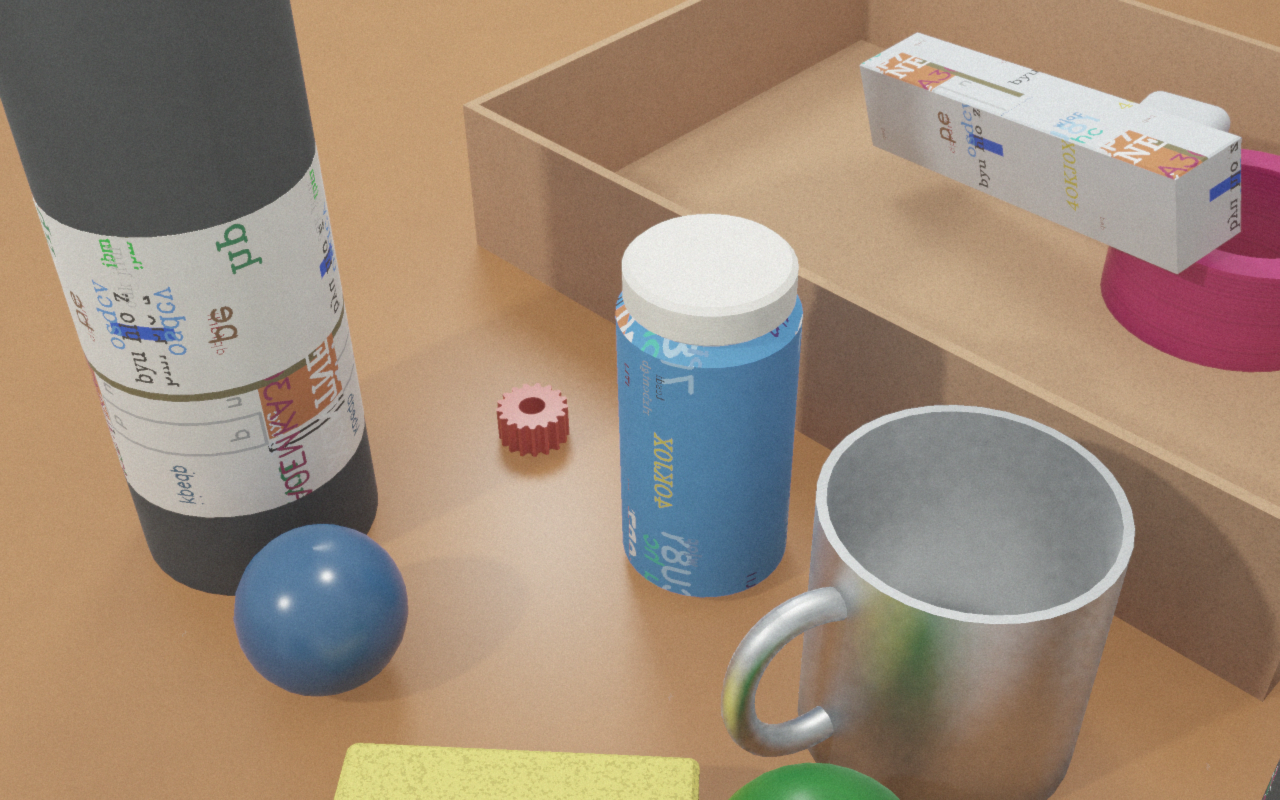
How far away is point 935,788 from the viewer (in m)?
0.432

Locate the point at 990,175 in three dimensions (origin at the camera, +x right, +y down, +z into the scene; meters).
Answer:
(0.157, -0.100, 0.646)

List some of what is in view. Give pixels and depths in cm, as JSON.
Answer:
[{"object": "gear", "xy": [533, 419], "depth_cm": 57.6}, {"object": "ball", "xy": [321, 610], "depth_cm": 45.4}]

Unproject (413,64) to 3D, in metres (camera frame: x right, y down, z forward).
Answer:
(-0.132, -0.196, 0.845)

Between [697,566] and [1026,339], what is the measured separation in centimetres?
21.3

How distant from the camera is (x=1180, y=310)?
606 millimetres

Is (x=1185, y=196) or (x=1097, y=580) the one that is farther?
(x=1185, y=196)

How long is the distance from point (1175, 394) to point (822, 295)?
0.555ft

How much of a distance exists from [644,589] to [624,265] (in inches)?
5.14

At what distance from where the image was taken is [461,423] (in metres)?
0.597

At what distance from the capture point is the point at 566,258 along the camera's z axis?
0.651 meters

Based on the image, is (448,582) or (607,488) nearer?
(448,582)

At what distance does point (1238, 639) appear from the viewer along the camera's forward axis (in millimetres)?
477

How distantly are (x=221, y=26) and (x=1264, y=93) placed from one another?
511 mm

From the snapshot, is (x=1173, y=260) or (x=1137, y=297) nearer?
(x=1173, y=260)

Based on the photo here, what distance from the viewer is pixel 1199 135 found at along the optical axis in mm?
569

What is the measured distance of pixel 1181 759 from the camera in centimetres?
46.5

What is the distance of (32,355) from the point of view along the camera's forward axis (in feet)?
2.089
